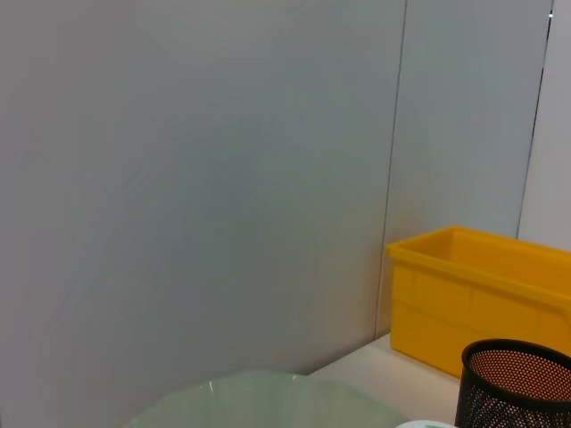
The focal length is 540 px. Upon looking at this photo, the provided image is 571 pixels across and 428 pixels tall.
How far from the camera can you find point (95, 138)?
337 millimetres

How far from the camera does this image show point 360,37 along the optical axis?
499mm

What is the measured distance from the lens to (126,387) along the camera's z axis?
0.394 m

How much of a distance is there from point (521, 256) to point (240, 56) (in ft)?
1.278

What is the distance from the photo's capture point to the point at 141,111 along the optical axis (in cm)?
35.5

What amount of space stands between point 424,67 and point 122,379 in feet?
1.419

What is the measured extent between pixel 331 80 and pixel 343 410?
0.276 metres

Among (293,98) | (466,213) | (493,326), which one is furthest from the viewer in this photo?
(466,213)

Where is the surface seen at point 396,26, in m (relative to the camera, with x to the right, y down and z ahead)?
(0.115, -0.186, 0.535)

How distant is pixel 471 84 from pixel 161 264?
1.546 feet

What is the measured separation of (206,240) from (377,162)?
0.743ft

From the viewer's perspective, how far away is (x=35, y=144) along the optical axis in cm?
31.2

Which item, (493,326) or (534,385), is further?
(493,326)

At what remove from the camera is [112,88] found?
1.110ft

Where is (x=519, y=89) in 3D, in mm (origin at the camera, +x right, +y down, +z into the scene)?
(344, -182, 785)

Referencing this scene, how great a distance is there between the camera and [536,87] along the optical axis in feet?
2.735

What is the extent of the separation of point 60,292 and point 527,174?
76.5 centimetres

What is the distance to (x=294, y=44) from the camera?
17.31 inches

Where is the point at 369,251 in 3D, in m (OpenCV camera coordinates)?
(0.098, 0.038, 0.585)

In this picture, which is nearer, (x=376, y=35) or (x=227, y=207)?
(x=227, y=207)

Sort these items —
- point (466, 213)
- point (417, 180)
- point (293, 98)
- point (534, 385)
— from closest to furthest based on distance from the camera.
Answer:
1. point (534, 385)
2. point (293, 98)
3. point (417, 180)
4. point (466, 213)

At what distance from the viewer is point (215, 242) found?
424 mm
